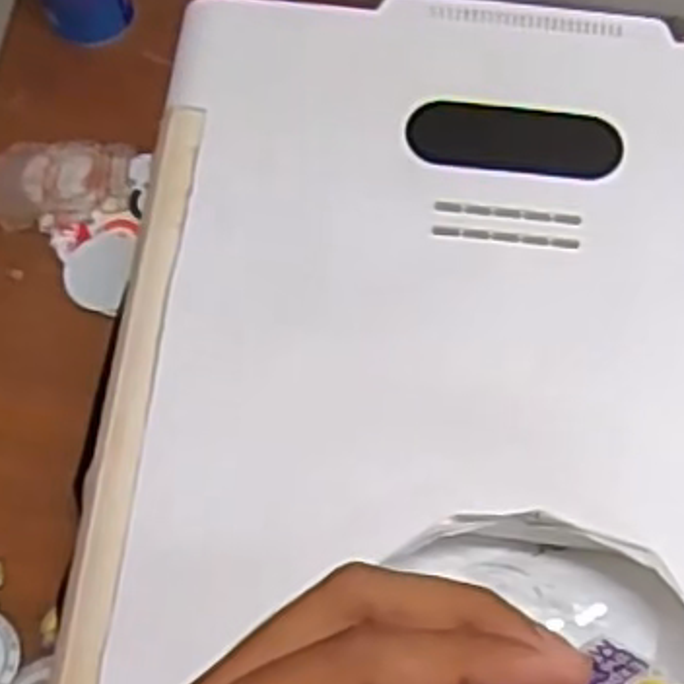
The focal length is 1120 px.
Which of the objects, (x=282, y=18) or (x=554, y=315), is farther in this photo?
(x=282, y=18)

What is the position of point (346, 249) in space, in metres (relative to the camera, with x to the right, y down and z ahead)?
(0.004, -0.049, 0.635)

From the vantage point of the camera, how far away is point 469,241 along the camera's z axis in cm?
63.2

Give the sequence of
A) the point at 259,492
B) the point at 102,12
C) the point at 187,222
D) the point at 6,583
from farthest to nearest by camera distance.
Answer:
the point at 102,12 → the point at 6,583 → the point at 187,222 → the point at 259,492

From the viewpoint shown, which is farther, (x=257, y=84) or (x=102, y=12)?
(x=102, y=12)

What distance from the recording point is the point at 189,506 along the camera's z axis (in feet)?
1.909

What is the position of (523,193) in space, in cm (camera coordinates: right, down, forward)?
(10.3, -8.3, 64.3)

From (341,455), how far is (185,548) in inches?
3.63

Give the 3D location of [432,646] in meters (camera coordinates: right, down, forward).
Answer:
(0.018, 0.062, 0.223)

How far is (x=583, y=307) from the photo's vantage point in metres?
0.610

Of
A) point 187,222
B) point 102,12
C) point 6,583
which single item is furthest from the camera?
point 102,12

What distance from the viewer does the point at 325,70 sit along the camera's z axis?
0.689 metres

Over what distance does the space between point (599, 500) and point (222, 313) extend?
226 mm

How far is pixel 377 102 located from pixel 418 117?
0.084 feet

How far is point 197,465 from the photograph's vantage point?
1.935 feet

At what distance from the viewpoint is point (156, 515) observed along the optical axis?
581mm

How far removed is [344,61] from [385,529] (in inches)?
11.29

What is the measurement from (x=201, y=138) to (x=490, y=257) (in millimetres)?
180

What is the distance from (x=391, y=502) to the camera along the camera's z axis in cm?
56.9

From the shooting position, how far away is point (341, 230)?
64.0cm

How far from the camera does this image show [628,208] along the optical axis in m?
0.633

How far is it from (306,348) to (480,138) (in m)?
0.164
